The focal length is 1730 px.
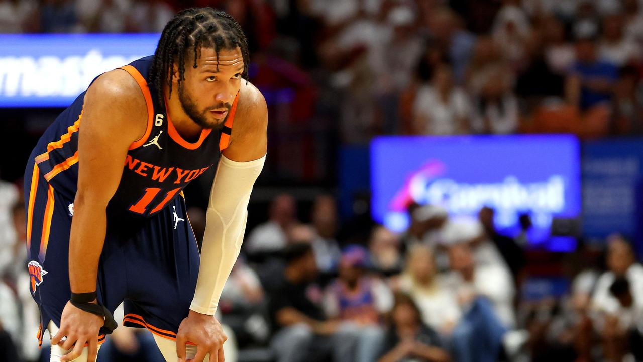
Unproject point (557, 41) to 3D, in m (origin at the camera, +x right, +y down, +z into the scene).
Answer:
(3.16, -1.86, 23.20)

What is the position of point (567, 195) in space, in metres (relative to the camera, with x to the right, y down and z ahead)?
(2.79, 0.16, 19.66)

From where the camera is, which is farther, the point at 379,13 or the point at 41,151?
the point at 379,13

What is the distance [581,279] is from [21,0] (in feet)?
27.0

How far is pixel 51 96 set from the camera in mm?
15914

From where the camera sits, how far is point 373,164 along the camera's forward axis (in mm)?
19734

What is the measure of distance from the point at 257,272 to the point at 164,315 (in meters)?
9.20

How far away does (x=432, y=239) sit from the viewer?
16875 mm

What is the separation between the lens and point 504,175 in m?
19.8

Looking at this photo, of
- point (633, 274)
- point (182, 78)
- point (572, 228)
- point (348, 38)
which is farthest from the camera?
point (348, 38)

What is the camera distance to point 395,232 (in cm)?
1736

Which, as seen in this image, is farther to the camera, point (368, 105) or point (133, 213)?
point (368, 105)

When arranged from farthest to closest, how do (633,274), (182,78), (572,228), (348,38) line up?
(348,38) → (572,228) → (633,274) → (182,78)

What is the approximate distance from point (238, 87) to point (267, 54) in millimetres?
14610

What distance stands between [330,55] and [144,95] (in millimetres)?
17229

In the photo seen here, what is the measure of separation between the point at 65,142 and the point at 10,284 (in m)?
8.04

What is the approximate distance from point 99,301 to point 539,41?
17660 millimetres

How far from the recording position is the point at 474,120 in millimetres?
20844

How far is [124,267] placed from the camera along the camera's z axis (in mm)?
6242

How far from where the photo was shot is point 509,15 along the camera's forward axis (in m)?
23.5

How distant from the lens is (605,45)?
22625 millimetres

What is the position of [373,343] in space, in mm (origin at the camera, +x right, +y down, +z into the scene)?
(423, 1318, 14117)
